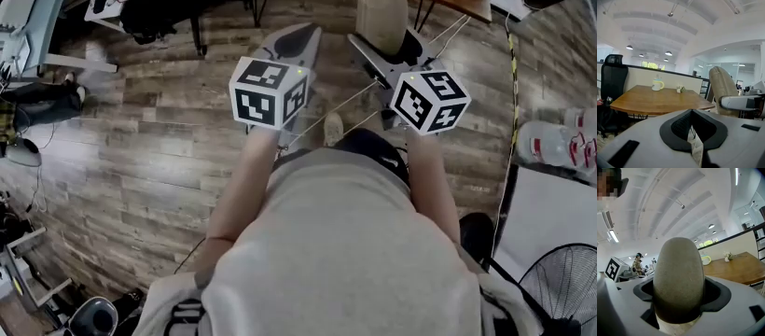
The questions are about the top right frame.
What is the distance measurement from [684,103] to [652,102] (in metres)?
0.297

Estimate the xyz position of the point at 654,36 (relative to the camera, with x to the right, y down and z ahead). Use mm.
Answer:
(-2191, -3456, 3327)

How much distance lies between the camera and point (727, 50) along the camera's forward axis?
2.205 meters

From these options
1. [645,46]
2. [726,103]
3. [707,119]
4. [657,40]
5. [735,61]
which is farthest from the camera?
[645,46]

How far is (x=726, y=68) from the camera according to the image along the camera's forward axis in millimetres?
2649

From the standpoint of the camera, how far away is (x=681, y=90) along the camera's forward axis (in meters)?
0.845

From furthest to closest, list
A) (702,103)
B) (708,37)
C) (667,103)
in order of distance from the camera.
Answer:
(708,37), (702,103), (667,103)

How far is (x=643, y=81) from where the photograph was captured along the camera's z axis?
0.839m

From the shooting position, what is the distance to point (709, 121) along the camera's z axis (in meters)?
0.058

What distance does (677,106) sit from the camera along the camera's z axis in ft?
1.619

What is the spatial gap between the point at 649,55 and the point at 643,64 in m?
1.249

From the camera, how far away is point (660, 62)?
606.2 cm

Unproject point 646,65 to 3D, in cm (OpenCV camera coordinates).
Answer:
(-377.3, -187.0, 555.5)

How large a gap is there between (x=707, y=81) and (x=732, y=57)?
277.3 centimetres

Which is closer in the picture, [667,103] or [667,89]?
[667,103]

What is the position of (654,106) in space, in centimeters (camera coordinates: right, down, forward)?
(-21.4, 18.2, 42.8)

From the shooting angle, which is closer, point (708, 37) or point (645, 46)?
point (708, 37)

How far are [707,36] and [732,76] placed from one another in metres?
2.554

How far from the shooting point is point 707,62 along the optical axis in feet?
12.947

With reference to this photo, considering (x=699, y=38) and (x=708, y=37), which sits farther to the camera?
(x=699, y=38)

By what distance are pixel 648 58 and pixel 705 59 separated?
226.03 inches

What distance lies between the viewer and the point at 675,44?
13.761 ft

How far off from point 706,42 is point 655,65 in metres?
5.649
